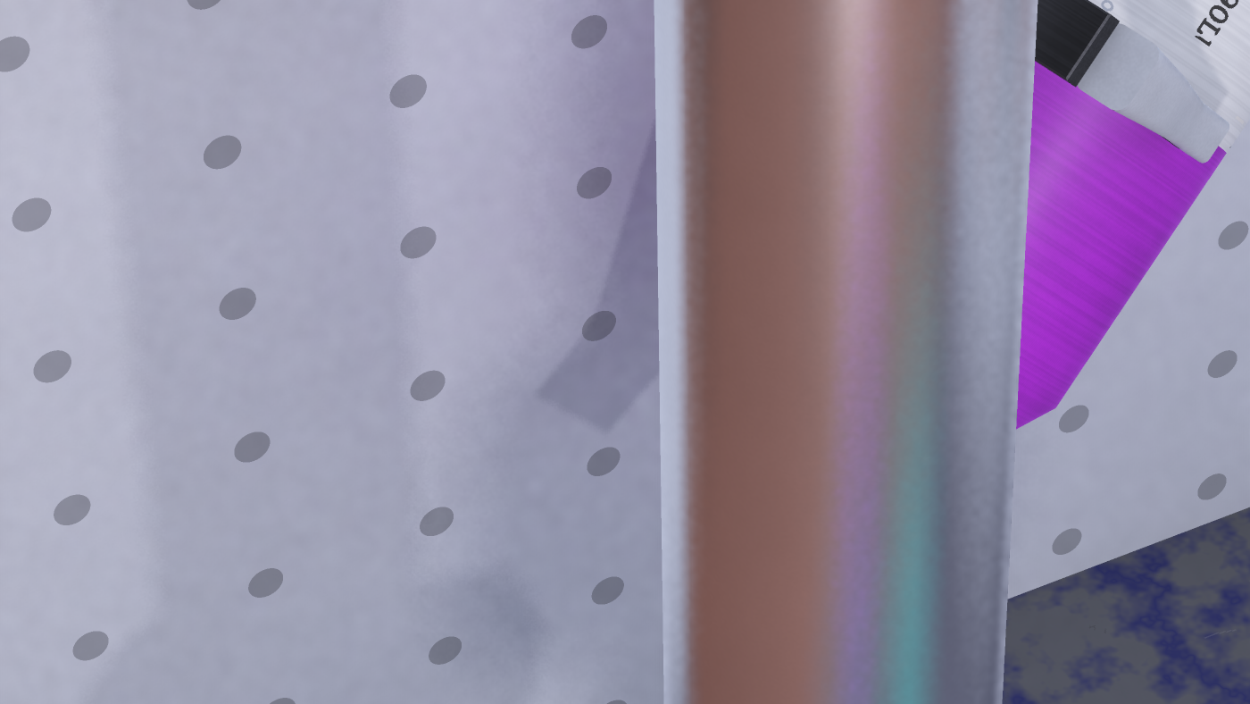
Can you tell how far the spot at pixel 842,259 is from the camera, in metres? Digits only. 0.85
Which is farther out, the spot at pixel 734,637 or the spot at pixel 1029,294? spot at pixel 1029,294
Determine the distance from the spot at pixel 842,259 to the spot at pixel 654,291. I need it in metres. Digits only. 0.49
Which is the far one, the spot at pixel 940,425 or the spot at pixel 460,451? spot at pixel 460,451
Straight-line distance, the spot at pixel 1240,424 to the spot at pixel 734,637, in metres? Digits only. 0.60
Has the spot at pixel 654,291 got more than 3.1 m of space between it and the camera? No.
The spot at pixel 1240,424 — depth, in metres? Digits only. 1.49
